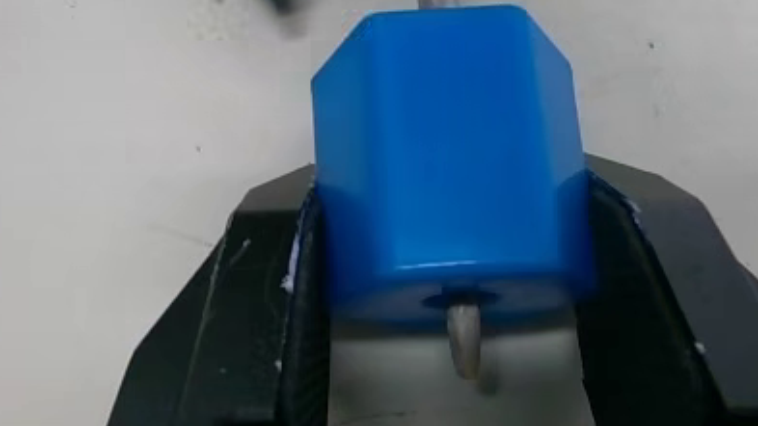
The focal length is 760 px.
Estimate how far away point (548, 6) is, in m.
0.115
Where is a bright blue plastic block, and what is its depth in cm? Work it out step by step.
Pixel: (452, 170)
Opposite edges: (442, 10), (457, 293)
Size in the image = √((457 − 442)² + (293 − 10)²) = 283 px
True size ≈ 3.1 cm
Depth = focal length × true size ÷ size in the image = 760 × 3.1 ÷ 283 = 8.3 cm
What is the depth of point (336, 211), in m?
0.084
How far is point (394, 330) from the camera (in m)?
0.095
